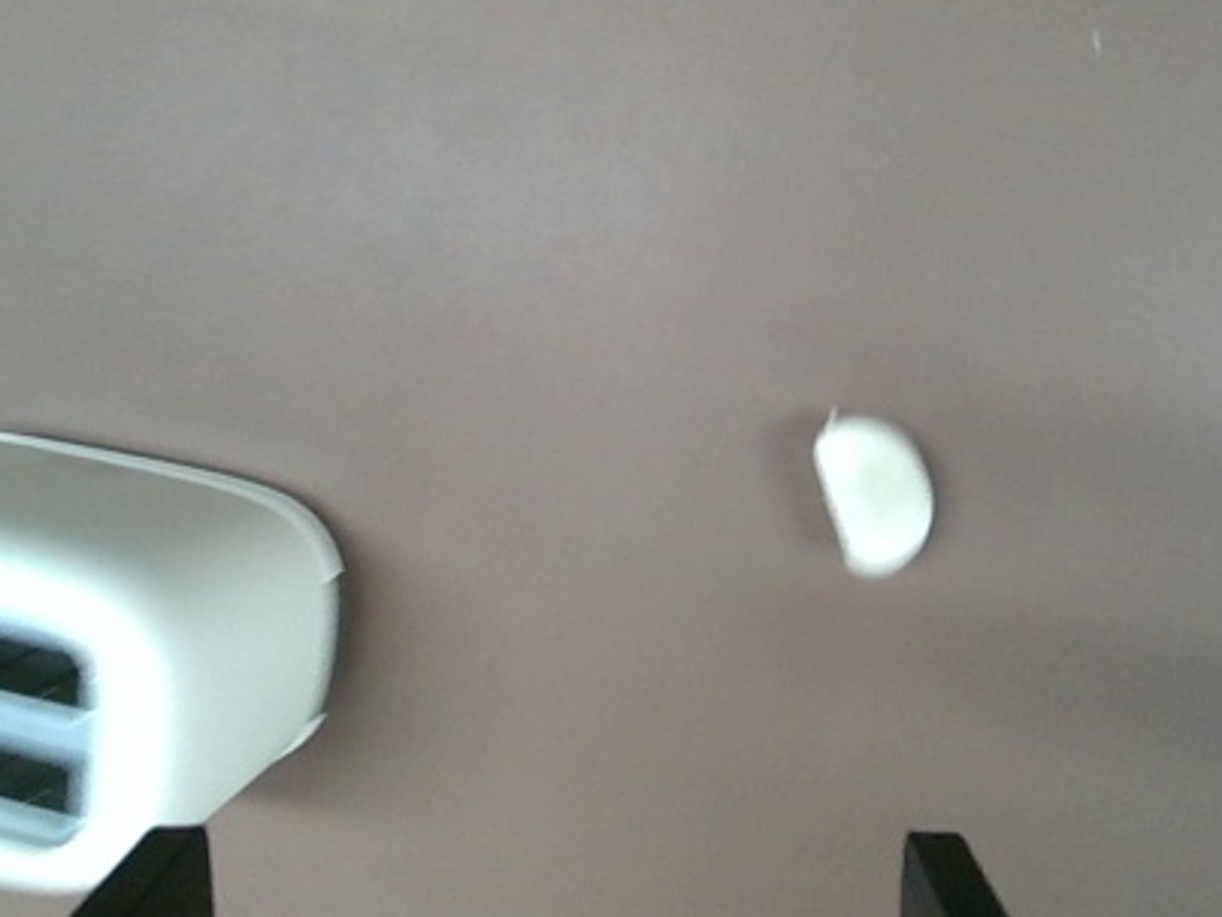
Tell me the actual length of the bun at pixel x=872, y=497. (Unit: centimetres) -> Based on the photo, the length of the bun at pixel x=872, y=497 is estimated at 7.2 centimetres.
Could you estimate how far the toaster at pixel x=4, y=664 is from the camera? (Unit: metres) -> The camera sees the toaster at pixel x=4, y=664 at a depth of 0.435 metres.
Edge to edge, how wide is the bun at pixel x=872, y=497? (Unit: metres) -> The span of the bun at pixel x=872, y=497 from edge to edge is 0.048 metres.
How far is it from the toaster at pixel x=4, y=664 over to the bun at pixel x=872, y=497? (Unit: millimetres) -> The real-world distance between the toaster at pixel x=4, y=664 and the bun at pixel x=872, y=497 is approximately 353 millimetres.
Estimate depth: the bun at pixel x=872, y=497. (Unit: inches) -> From the lens, the bun at pixel x=872, y=497 is about 20.1 inches away.
